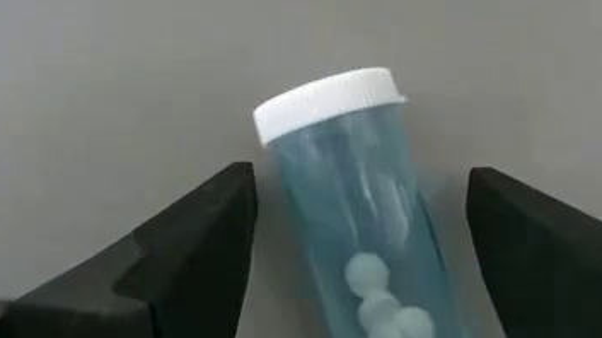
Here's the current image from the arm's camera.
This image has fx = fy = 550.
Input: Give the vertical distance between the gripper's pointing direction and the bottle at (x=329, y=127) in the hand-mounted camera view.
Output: Approximately 0.016m up.
